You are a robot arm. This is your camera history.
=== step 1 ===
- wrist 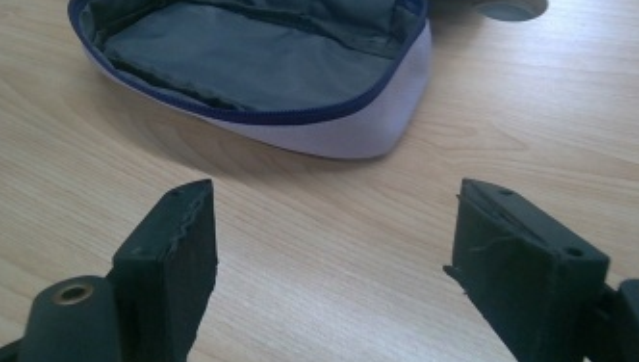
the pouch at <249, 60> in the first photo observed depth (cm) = 26
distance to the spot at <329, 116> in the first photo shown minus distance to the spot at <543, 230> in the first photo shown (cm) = 11
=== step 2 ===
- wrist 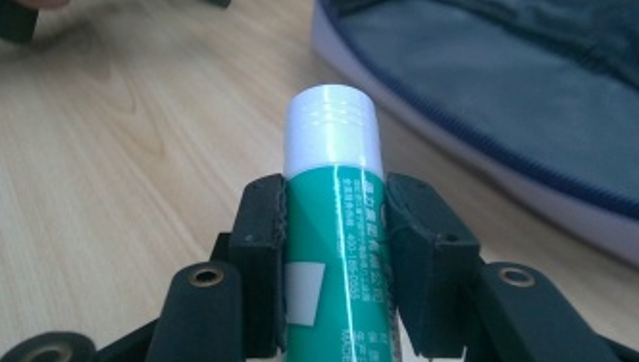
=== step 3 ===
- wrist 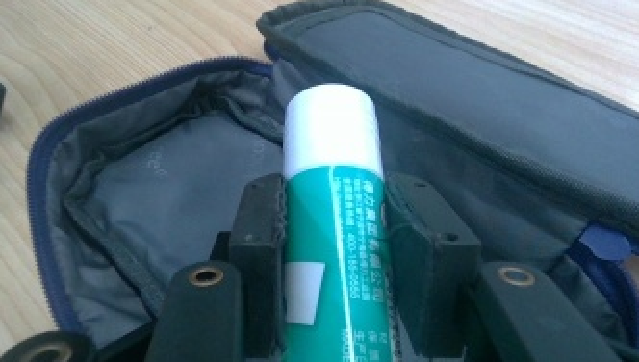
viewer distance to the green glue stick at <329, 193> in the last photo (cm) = 9
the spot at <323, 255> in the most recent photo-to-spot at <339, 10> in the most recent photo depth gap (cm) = 16
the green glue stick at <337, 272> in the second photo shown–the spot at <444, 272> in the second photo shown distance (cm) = 2
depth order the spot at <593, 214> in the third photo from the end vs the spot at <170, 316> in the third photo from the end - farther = spot at <593, 214> in the third photo from the end
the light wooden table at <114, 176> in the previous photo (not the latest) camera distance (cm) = 20
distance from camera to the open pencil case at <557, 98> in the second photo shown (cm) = 21
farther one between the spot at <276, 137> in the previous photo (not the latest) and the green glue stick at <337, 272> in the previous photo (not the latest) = spot at <276, 137> in the previous photo (not the latest)
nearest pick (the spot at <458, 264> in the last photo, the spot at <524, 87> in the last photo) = spot at <458, 264> in the last photo
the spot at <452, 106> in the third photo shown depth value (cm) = 17
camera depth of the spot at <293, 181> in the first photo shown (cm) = 21
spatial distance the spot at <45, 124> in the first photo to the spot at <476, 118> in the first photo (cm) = 26
